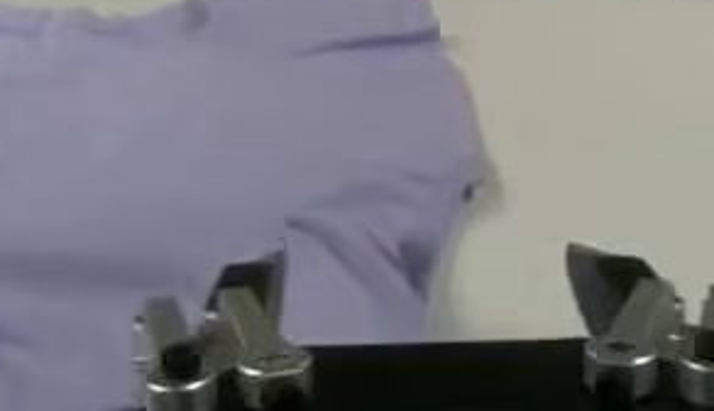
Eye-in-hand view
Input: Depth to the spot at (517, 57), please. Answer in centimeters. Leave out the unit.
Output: 47.9
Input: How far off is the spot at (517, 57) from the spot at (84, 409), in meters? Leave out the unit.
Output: 0.316
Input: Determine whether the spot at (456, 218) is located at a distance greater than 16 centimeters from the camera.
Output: Yes
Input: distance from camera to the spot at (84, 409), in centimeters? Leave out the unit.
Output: 27.3
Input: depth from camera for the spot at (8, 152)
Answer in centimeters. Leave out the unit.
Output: 40.5
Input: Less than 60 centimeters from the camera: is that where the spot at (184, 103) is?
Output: Yes
